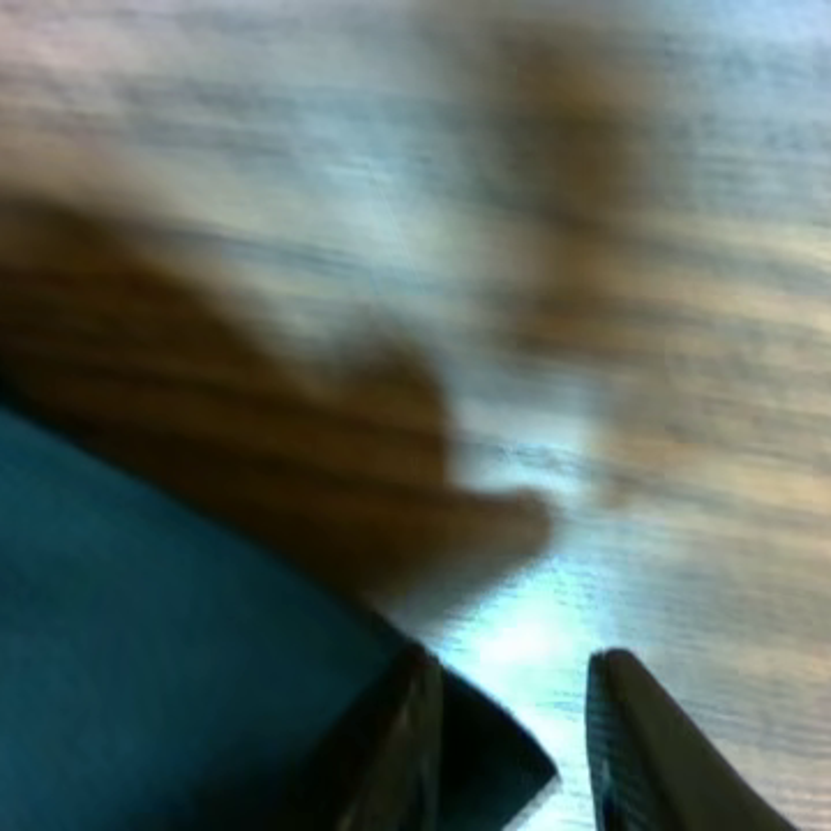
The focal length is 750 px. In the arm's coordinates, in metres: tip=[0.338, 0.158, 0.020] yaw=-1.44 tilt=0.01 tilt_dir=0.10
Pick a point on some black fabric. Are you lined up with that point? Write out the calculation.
Black fabric: at (63, 665)
Where the gripper would land: (510, 565)
Offset right in the picture ≈ -0.067 m
Offset up in the picture ≈ -0.010 m
Picture right, in the arm's axes = (cos(yaw), sin(yaw)) = (cos(-1.44), sin(-1.44)) = (0.130, -0.991)
Picture up, in the arm's axes = (-sin(yaw), cos(yaw)) = (0.991, 0.130)
Move = offset right * picture right + offset up * picture up = -0.067 * (0.130, -0.991) + (-0.010) * (0.991, 0.130) = (-0.019, 0.065) m
Goal = tip + move = (0.338, 0.158) + (-0.019, 0.065) = (0.319, 0.223) m
Length of the move = sqrt((-0.019)^2 + 0.065^2) = 0.068 m
Lined up (within 0.02 m)? 0.068 >= 0.02, so no
